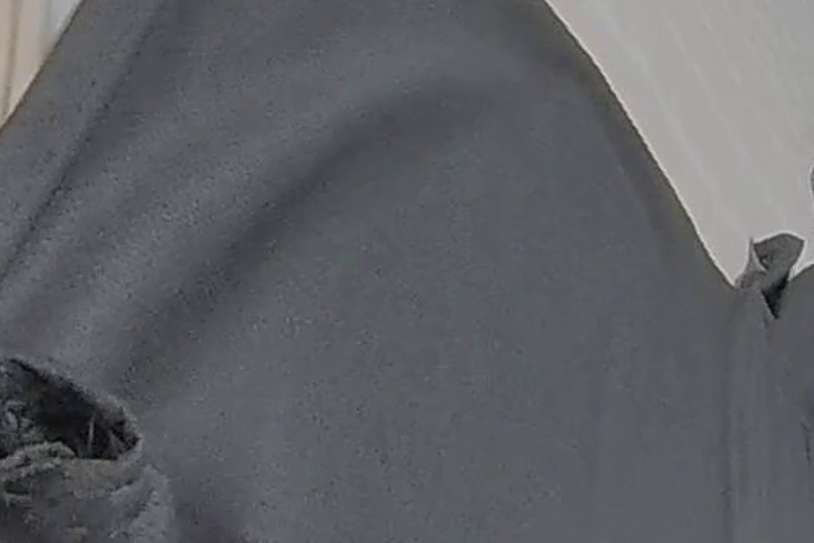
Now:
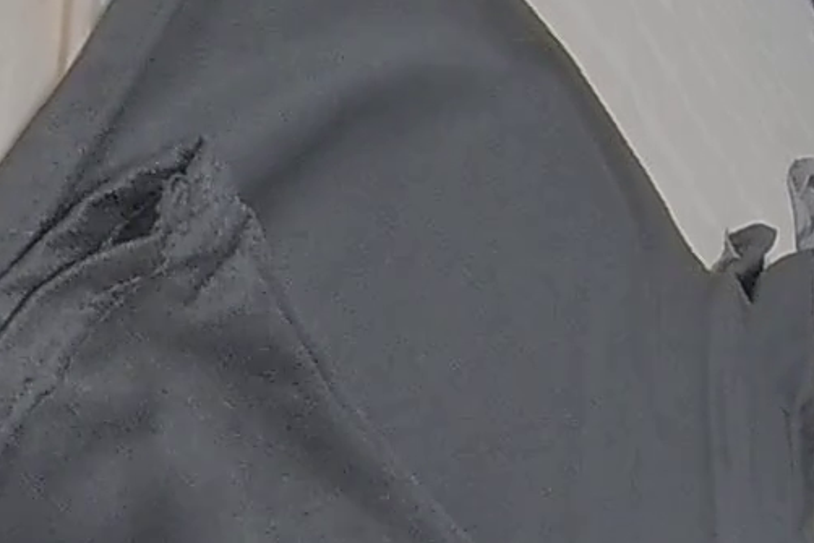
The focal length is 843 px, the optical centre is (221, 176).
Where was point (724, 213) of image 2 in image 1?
[749, 222]
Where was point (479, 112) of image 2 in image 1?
[492, 134]
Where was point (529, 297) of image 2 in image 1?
[543, 338]
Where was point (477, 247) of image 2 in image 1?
[487, 287]
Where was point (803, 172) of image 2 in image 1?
out of view
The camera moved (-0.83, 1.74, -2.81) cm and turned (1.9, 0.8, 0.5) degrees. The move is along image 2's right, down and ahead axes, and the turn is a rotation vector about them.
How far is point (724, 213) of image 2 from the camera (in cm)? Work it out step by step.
Match in image 1: (749, 222)
Lens distortion: too large to triangulate
Depth: about 51.6 cm
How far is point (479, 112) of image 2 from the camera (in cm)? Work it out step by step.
Match in image 1: (492, 134)
Lens distortion: small
With the camera's turn undone = (492, 134) rotated by (-1.9, -0.8, -0.5) degrees = (479, 160)
Disparity in y = 160 - 112 = 48 px
Pixels from centre = 160 - 176 = -16 px
Depth = (focal length * move down - pixels from centre * move ahead) / disparity = (843 * 1.74 - (-16) * (-2.81)) / 48 = (1466.82 - 44.96) / 48 = 1421.86 / 48 = 29.6 cm
